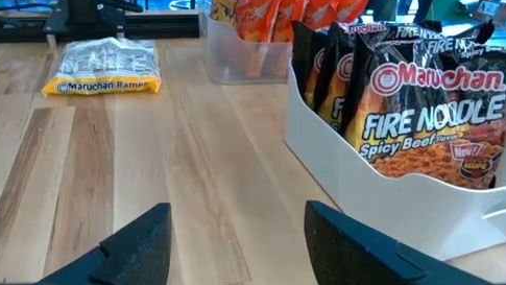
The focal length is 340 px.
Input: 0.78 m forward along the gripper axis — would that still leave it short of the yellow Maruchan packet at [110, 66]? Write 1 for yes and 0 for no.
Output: 0
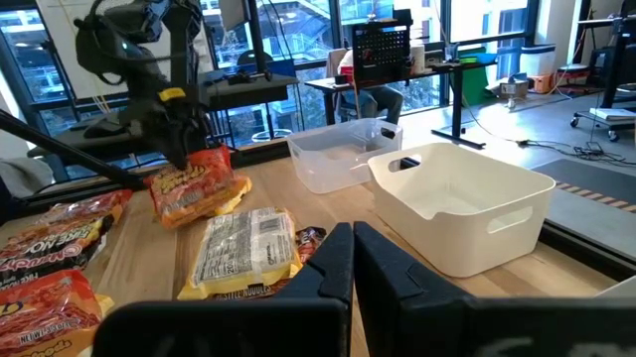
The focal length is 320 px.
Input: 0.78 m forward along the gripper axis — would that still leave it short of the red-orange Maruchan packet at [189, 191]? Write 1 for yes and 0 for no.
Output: 0
